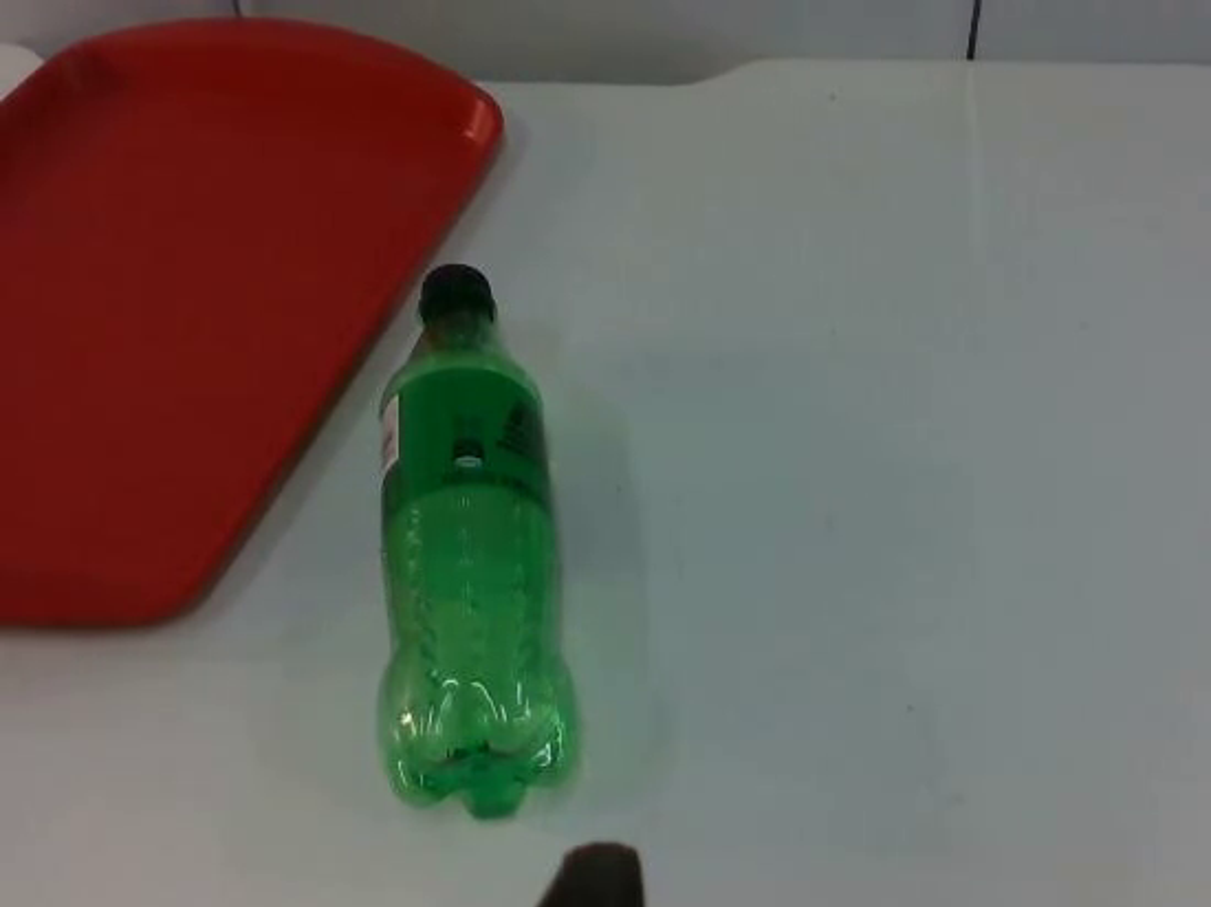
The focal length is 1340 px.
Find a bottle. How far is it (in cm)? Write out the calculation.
Pixel: (476, 714)
Edges: (384, 541), (555, 541)
Size in the image = 555 - 384 = 171 px
Physical size ≈ 5.7 cm
Depth = focal length × physical size / size in the image = 1340 × 5.7 / 171 = 44.7 cm
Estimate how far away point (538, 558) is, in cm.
45.3
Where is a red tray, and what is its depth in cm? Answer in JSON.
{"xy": [227, 192], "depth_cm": 65.5}
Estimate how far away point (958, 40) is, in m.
0.716
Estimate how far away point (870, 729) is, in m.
0.454
